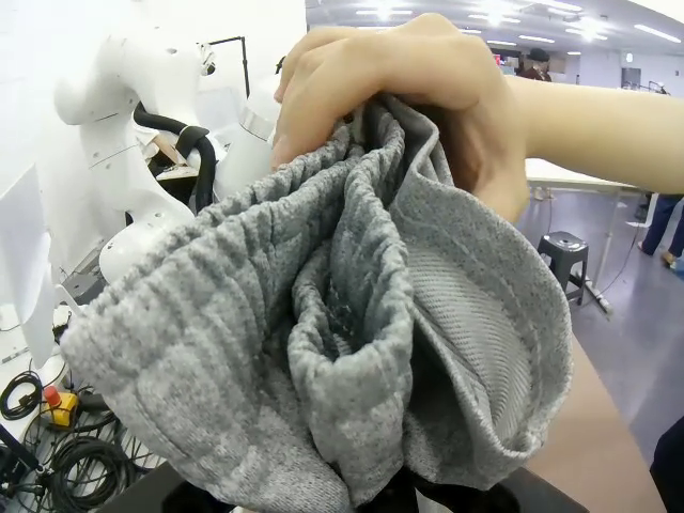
1. Which one's further back, pixel x=588, y=267 or pixel x=92, y=260?
pixel x=92, y=260
2. Distance of pixel x=175, y=179 from the lens, in metres? Roughly is fine. Number only.
2.2
3. how far away is pixel x=56, y=401 from the camera in this shot
I need it in metres. Roughly is fine. Number only.
0.6
4. Relative to the camera, is pixel x=635, y=235 farther off than pixel x=28, y=439? True or false?
true
5. What's the distance to pixel x=571, y=394 from the camera position, in metres? Roughly is fine. Number only.
0.6
6. how far pixel x=635, y=235 from pixel x=92, y=260
I need it in metres. Roughly is fine. Number only.
4.9
